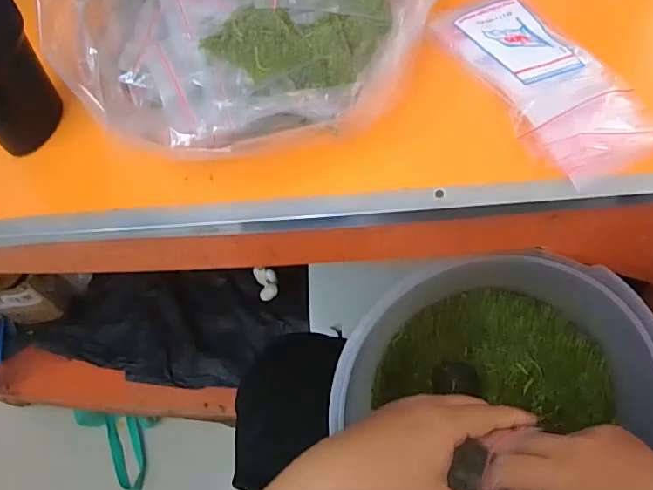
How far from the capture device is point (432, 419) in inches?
11.43

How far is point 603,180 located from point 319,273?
78.1cm

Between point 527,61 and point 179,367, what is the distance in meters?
0.935

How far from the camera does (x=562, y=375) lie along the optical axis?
447 mm

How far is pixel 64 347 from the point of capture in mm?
1114

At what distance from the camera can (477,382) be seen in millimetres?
492

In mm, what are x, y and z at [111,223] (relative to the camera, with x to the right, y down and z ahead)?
(-158, -12, 366)

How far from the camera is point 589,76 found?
324 mm

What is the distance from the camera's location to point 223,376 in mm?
1039

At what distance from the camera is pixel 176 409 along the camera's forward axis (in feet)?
3.373

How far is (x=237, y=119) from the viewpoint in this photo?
0.305 metres

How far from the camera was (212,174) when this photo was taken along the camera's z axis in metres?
0.356

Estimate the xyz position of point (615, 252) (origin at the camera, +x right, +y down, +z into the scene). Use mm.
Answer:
(216, 8, 364)

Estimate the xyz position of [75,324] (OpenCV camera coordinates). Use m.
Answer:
(-0.589, 0.187, 1.132)
